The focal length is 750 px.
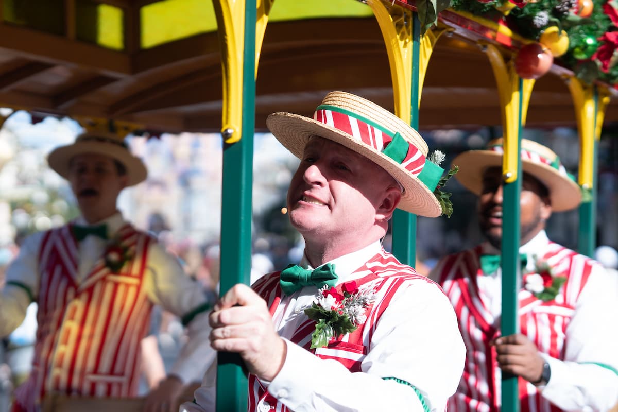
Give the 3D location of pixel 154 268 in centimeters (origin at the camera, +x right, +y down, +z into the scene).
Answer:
(-90, 36, 435)

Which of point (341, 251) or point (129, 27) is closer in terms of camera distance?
point (341, 251)

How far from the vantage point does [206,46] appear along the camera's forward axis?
4.07 m

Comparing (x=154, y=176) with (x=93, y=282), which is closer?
(x=93, y=282)

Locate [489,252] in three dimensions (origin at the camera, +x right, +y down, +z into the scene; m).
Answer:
(0.91, 0.23, 3.75)

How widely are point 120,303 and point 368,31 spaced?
2072 mm

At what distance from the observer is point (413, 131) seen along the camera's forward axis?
2.19 metres

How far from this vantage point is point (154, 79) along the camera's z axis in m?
4.58

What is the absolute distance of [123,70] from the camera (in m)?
4.31

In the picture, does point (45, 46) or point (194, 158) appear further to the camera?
point (194, 158)

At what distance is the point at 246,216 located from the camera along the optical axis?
1993mm

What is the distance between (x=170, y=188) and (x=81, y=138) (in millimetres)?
20523

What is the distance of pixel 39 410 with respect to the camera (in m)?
4.18

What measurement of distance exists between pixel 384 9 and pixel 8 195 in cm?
921

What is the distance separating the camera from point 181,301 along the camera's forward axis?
13.8 ft

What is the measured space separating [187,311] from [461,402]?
157cm

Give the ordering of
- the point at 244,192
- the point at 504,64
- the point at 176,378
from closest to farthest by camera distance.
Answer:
1. the point at 244,192
2. the point at 504,64
3. the point at 176,378

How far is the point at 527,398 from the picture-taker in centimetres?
344

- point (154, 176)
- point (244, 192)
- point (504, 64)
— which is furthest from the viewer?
point (154, 176)

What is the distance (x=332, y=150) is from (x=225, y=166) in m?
0.31

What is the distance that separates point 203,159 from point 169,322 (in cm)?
1513

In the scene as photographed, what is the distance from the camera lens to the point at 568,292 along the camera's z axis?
3459 millimetres

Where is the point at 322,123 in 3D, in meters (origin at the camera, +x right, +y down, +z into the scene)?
(0.04, -0.23, 2.07)
